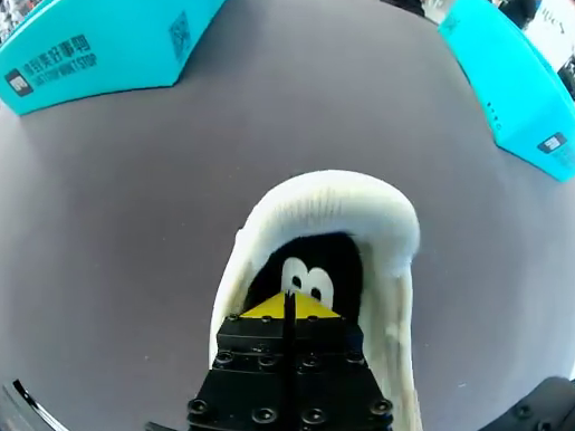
Operator: camera to the dark insole @ (308, 273) distance pls
Robot: About 11.7 cm
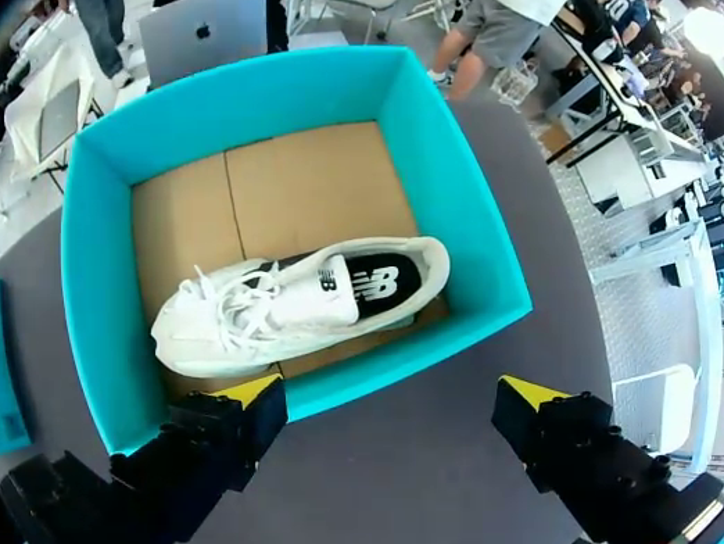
Operator: camera to the box @ (455, 197) distance pls
Robot: About 26.8 cm
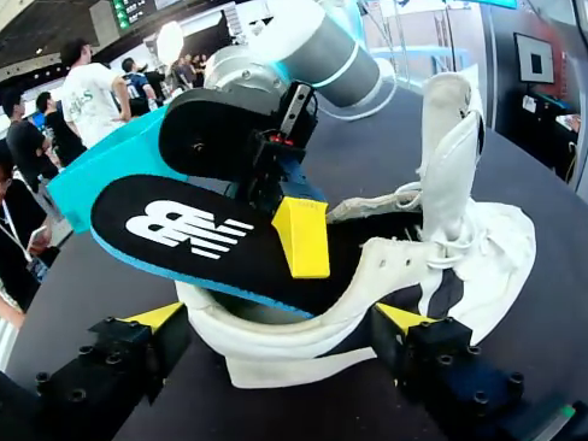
Operator: camera to the insole @ (200, 234) distance pls
Robot: About 11.3 cm
